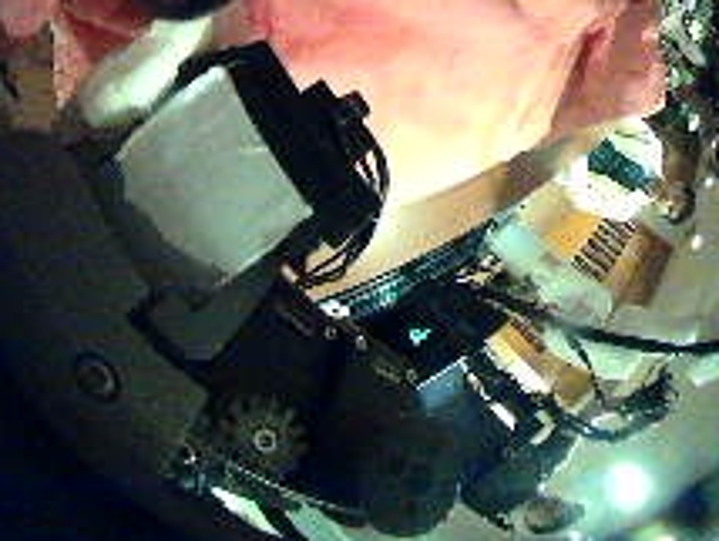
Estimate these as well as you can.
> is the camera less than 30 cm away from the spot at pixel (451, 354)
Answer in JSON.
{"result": false}
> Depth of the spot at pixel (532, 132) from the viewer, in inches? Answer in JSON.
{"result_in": 7.3}
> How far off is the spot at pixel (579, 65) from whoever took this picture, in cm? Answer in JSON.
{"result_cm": 12.8}
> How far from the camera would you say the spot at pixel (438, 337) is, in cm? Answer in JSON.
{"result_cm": 60.4}
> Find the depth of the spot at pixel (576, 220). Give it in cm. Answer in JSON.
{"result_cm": 393.5}
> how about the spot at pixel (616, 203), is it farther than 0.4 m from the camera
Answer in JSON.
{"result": true}
